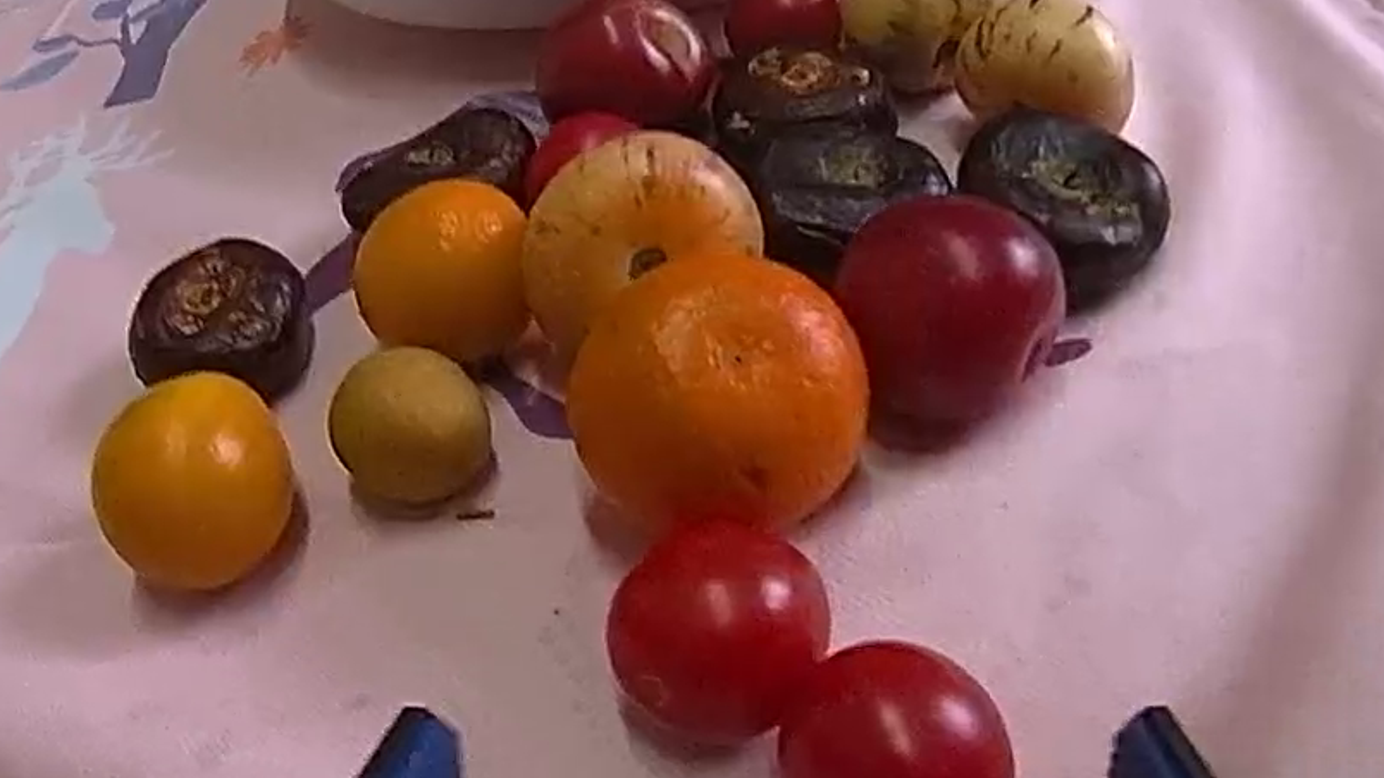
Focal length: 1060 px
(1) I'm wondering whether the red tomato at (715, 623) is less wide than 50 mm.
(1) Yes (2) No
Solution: 1
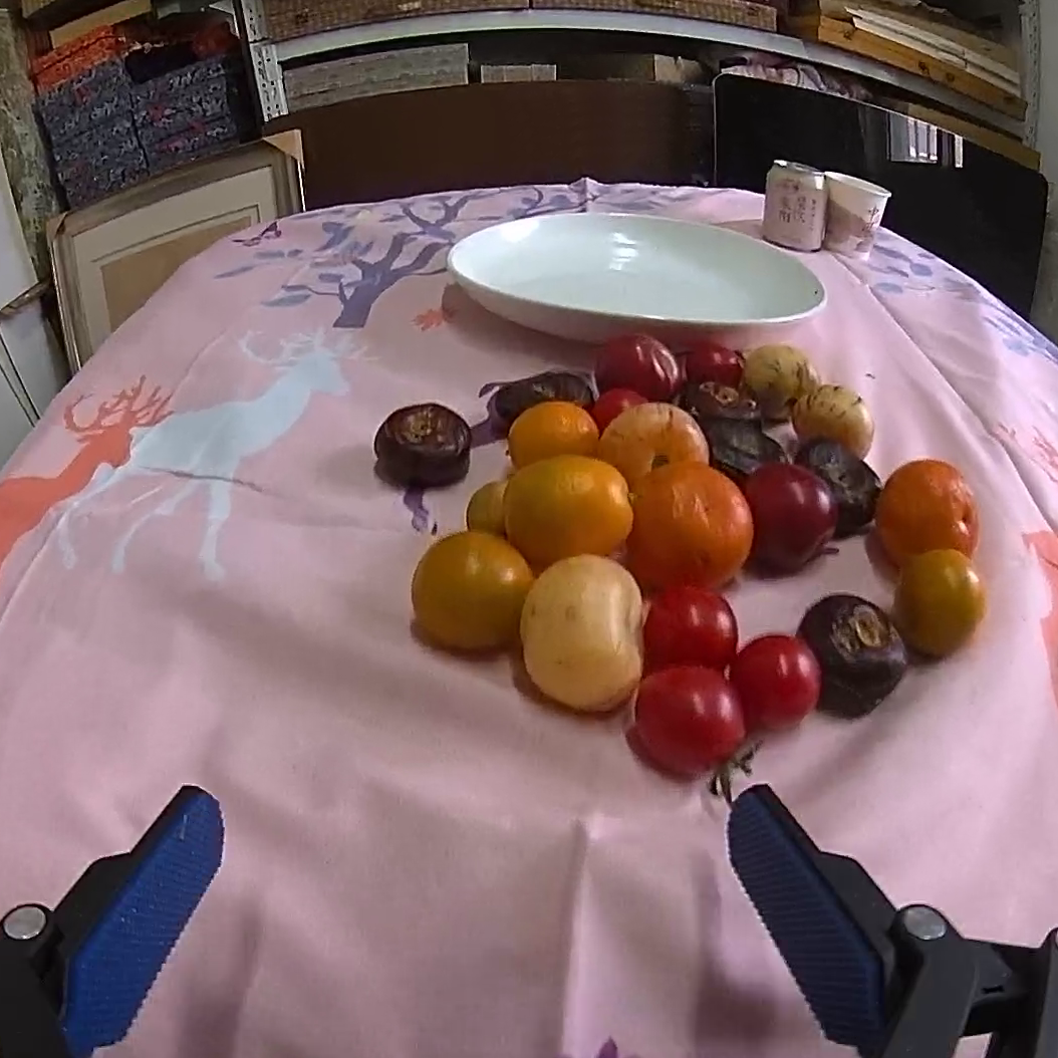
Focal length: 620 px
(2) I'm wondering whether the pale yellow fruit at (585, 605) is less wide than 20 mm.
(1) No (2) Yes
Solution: 1
